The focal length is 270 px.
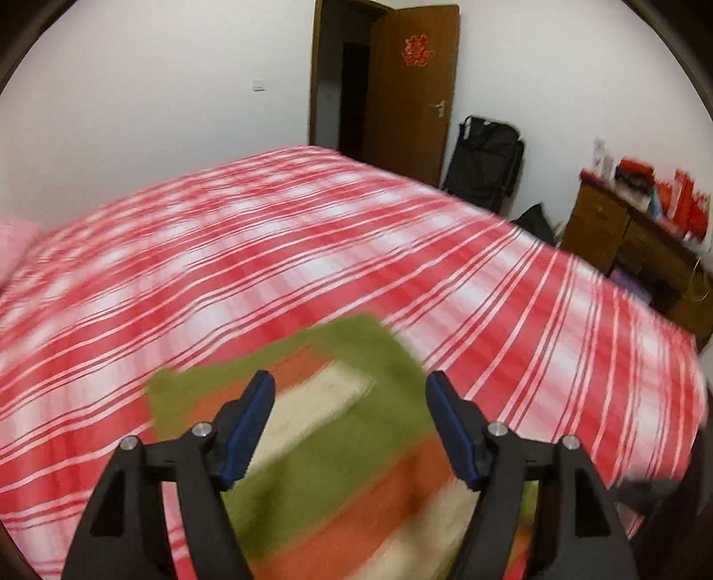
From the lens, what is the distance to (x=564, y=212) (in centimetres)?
136.7

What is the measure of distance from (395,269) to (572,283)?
0.363m

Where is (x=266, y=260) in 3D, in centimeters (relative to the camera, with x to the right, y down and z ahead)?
(-12.0, -6.3, 38.7)

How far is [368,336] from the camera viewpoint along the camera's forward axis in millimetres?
273

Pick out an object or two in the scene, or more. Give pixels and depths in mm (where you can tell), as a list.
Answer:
- brown door (414, 89): 1784 mm
- black suitcase (485, 165): 1625 mm
- wooden dresser (632, 241)
- pink pillow (13, 241)

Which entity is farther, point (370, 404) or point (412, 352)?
point (412, 352)

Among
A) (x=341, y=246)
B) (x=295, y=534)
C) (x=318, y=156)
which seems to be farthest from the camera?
(x=318, y=156)

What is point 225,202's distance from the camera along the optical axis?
0.595m

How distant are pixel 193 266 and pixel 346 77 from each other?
4213mm

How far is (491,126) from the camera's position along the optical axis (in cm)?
148.6

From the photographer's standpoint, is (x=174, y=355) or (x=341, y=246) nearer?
(x=174, y=355)

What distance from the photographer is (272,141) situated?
1786 mm

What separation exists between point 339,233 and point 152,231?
0.427 meters

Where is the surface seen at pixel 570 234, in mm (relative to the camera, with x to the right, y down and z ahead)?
(1147, -359, 1027)

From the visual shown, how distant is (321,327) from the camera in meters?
0.283

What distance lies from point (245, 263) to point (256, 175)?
0.582 m

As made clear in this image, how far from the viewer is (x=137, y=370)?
233mm

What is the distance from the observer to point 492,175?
1.594 meters
